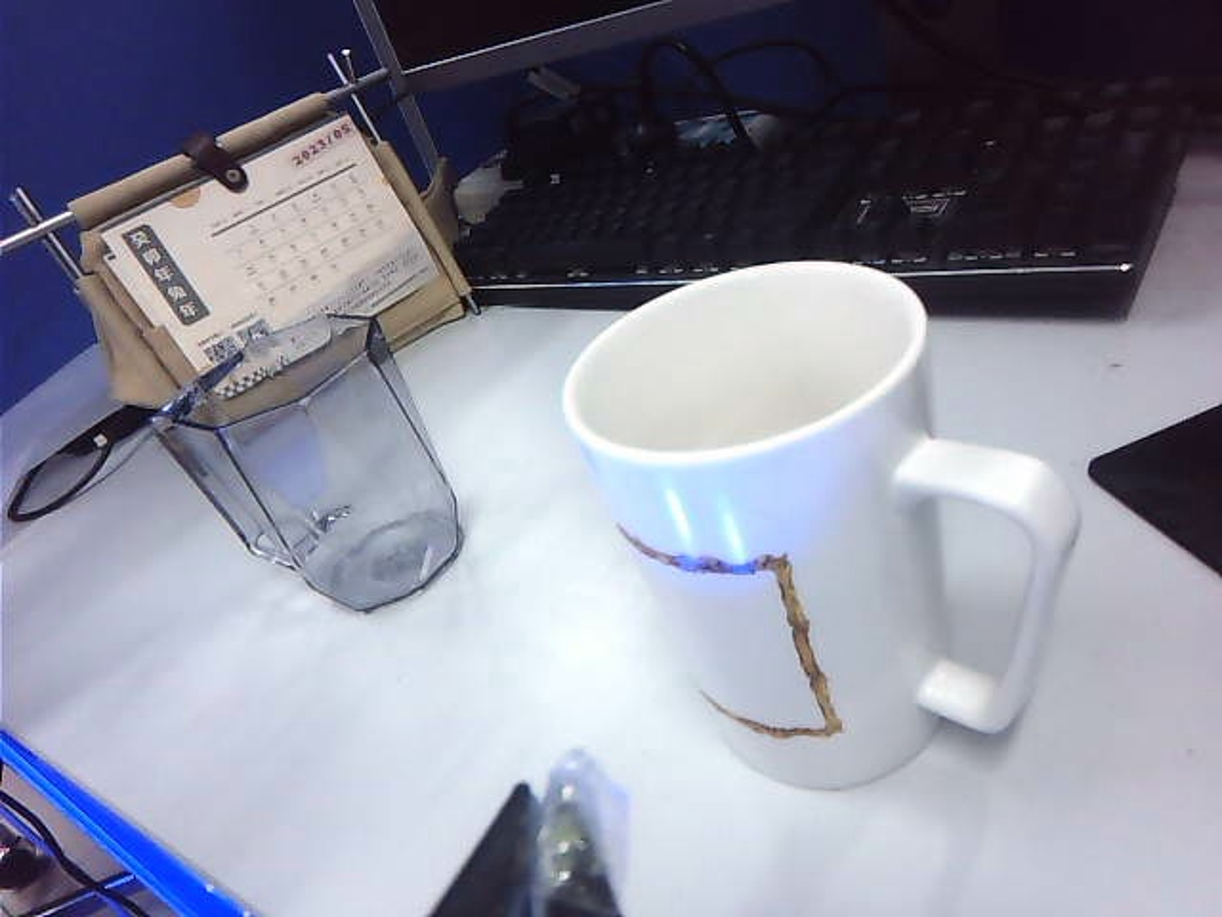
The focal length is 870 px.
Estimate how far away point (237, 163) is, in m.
0.519
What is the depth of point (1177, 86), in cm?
39.6
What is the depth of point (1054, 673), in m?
0.244
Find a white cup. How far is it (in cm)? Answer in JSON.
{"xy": [764, 516], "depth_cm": 17.3}
